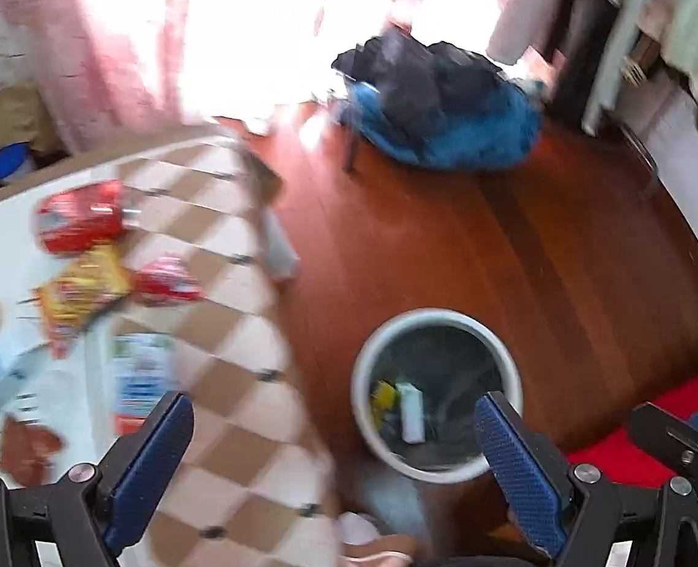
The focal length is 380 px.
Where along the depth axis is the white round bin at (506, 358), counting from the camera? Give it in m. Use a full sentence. The z-distance from the camera to the white round bin at (506, 358) is 0.525 meters.
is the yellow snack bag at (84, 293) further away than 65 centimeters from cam no
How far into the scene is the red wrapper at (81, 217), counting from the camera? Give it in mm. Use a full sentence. The z-distance from the camera to the red wrapper at (81, 217) is 297 millimeters.
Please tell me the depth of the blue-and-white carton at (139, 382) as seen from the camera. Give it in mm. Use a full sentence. The camera is separated from the blue-and-white carton at (139, 382) by 264 millimeters.
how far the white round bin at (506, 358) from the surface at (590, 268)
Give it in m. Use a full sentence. The distance separating the white round bin at (506, 358) and the surface at (590, 268) is roughly 0.740 meters.
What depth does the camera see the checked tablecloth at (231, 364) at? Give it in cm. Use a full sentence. The depth of the checked tablecloth at (231, 364) is 30.9 centimeters.
